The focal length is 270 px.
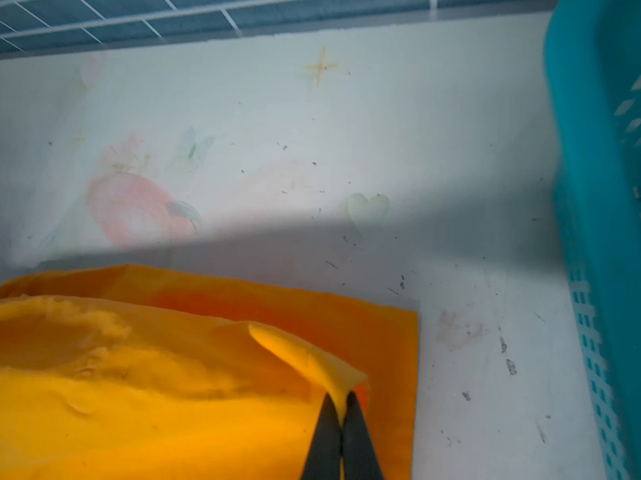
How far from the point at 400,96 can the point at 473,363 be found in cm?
19.4

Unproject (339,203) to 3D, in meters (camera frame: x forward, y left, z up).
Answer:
(0.221, -0.017, 0.027)

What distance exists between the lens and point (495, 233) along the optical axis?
0.576 ft

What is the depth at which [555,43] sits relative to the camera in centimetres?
9.1

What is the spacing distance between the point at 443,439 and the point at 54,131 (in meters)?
0.553

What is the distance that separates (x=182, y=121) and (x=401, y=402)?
12.90 inches

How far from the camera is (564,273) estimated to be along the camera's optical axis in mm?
157

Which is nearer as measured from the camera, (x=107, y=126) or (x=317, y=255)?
(x=317, y=255)

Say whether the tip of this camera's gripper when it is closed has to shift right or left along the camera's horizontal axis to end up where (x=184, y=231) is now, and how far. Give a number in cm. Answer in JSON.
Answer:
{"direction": "left", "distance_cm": 13.7}

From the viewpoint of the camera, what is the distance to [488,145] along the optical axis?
0.188 meters

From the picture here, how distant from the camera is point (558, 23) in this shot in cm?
9.2

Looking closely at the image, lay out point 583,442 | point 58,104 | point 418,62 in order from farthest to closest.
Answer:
point 58,104
point 418,62
point 583,442

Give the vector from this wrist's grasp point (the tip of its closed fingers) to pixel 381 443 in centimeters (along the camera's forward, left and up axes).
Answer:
(7.9, -3.6, -7.2)

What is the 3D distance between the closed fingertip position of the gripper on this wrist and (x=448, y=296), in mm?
121

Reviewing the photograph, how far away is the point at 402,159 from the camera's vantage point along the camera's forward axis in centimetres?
20.9

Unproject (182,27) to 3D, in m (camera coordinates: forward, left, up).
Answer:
(0.340, 0.163, 0.235)

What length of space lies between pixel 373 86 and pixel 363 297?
0.165 meters

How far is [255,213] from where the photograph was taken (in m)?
0.249

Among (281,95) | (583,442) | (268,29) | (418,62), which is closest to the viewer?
(583,442)

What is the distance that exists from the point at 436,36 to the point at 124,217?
34.8 cm

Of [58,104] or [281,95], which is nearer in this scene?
[281,95]

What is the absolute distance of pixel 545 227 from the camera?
166 mm

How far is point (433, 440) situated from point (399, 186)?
165 mm

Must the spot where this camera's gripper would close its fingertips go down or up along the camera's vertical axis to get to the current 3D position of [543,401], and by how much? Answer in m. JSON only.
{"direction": "down", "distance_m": 0.036}

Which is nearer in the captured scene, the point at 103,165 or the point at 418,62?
the point at 418,62

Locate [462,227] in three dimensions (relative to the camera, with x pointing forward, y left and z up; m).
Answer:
(0.184, -0.100, 0.008)

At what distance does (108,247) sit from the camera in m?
0.312
